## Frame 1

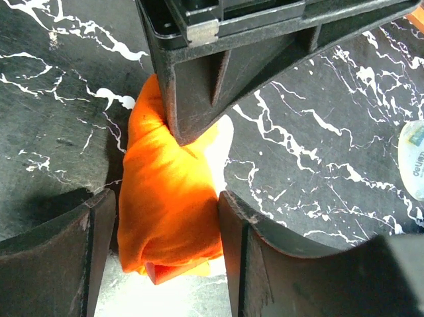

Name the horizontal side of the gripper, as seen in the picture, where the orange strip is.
right
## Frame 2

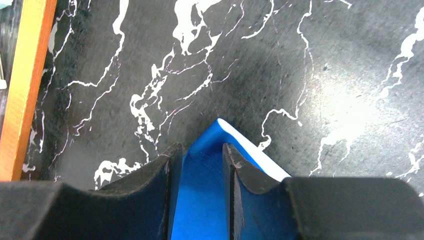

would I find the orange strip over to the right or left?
left
